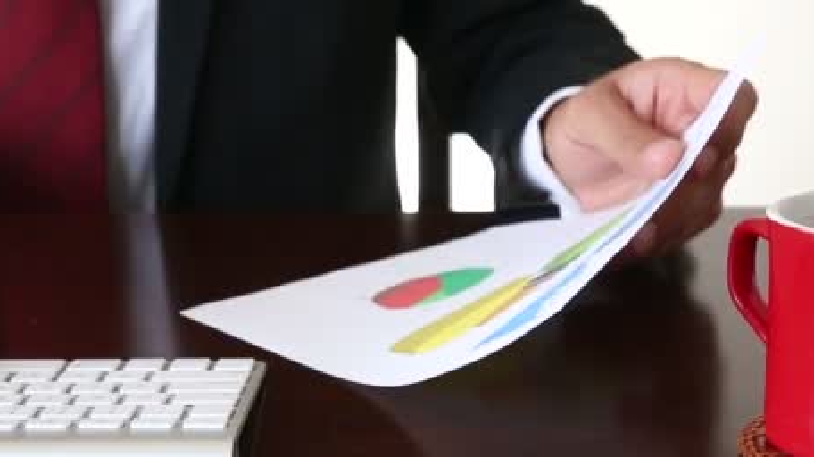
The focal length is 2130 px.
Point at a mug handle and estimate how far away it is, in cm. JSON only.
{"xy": [747, 274], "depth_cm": 80.9}
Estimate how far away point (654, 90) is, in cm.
106.2
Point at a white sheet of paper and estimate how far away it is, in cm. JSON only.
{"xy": [450, 286], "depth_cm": 96.6}
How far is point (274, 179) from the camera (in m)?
1.374
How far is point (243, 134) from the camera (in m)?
1.349
